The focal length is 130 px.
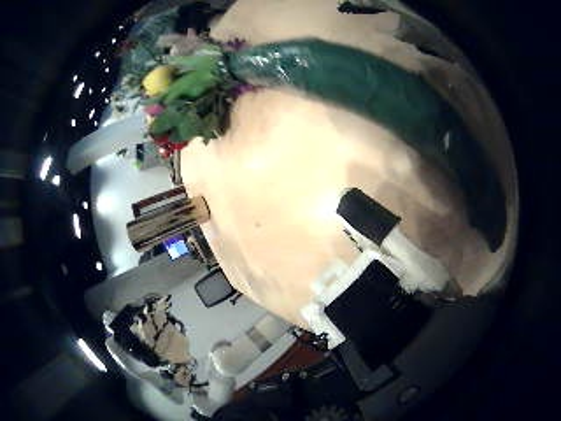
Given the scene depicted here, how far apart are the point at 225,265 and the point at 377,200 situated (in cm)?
64.6

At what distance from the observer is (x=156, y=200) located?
311.5cm

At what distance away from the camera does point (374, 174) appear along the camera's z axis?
8.7 centimetres

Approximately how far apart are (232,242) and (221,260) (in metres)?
0.307

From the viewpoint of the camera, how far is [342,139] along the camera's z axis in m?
0.094

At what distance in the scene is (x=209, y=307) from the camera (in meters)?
1.478

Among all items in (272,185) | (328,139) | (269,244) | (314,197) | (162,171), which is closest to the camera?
(328,139)

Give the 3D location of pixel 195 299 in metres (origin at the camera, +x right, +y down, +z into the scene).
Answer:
(-1.403, 1.588, 1.778)

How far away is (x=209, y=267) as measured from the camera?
5.381ft

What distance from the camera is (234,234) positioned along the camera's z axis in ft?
1.079

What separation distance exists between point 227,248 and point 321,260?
14.35 inches

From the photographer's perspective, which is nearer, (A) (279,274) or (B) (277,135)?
(B) (277,135)

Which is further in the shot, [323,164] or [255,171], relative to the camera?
[255,171]

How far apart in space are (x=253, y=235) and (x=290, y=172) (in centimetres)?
15.9

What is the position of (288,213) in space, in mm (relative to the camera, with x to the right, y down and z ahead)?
(15, 7, 167)

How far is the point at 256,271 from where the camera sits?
1.033 feet

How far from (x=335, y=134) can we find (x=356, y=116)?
23mm

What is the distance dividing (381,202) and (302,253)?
119 millimetres

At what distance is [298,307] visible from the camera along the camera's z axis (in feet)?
0.786

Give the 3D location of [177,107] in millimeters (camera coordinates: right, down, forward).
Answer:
(-124, -125, 115)

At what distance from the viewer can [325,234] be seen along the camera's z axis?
0.138 m

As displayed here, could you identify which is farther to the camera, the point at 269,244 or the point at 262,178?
the point at 269,244

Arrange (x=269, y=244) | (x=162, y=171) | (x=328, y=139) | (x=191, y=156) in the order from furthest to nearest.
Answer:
1. (x=162, y=171)
2. (x=191, y=156)
3. (x=269, y=244)
4. (x=328, y=139)
